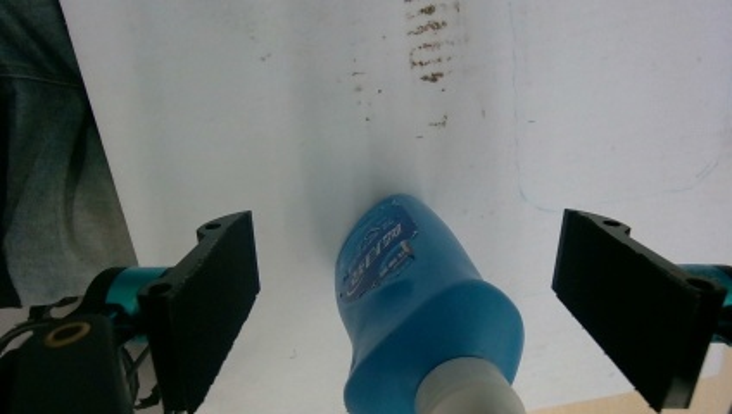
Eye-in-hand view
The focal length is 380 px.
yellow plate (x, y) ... Not found.
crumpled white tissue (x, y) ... Not in the image.
